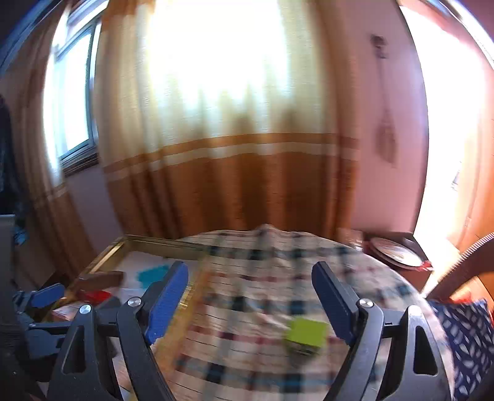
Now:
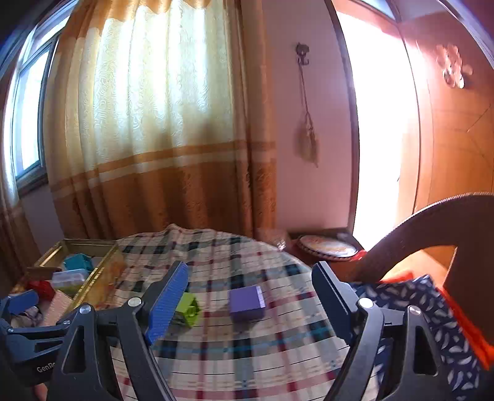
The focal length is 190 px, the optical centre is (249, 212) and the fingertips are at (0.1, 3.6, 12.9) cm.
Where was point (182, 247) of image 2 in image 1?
[284, 255]
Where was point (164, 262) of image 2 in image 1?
[266, 272]
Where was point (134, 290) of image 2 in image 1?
[232, 308]
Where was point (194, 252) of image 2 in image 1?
[301, 262]
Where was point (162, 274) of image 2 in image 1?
[267, 288]
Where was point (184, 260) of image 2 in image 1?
[289, 272]
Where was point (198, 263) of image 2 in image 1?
[308, 277]
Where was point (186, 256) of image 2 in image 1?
[293, 267]
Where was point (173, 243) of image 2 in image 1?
[273, 248]
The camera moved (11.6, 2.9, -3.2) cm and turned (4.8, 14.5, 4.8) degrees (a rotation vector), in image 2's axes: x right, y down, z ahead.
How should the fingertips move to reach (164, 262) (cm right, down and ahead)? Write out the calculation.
Match in image 1: (266, 272)
Lens distortion: too large to triangulate
Estimated depth ~ 31.2 cm
Right of the camera ~ -15.3 cm
Down from the camera ~ 9.1 cm
Offset = (right, down, depth) - fingertips = (-15.3, 9.1, 31.2) - (0.1, 3.6, 12.9) = (-15.4, 5.5, 18.3) cm
If I closed now, would that point be between the fingertips? no
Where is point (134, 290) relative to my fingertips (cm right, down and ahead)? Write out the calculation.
Match in image 1: (232, 308)
Lens distortion: too large to triangulate
Estimated depth ~ 24.4 cm
Right of the camera ~ -18.4 cm
Down from the camera ~ 12.4 cm
Offset = (right, down, depth) - fingertips = (-18.4, 12.4, 24.4) - (0.1, 3.6, 12.9) = (-18.5, 8.8, 11.5) cm
If I closed now, would that point be between the fingertips? no
